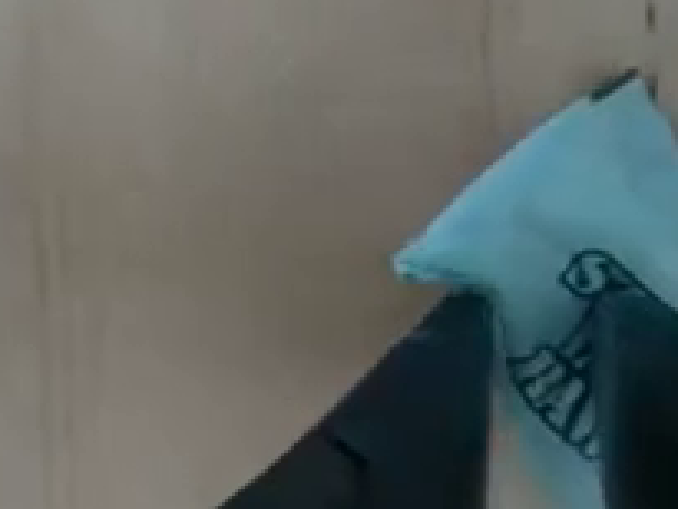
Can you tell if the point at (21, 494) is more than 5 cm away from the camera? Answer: yes
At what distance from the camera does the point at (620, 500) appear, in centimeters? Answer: 9.4 cm
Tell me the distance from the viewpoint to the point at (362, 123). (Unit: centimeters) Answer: 10.1 cm
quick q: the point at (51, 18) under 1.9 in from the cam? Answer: no
